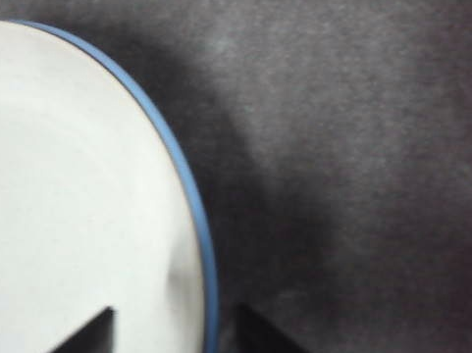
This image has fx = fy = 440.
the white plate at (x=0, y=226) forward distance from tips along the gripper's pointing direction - 5.9 cm.
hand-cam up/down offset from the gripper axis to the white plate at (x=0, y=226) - Up: 0.3 cm.
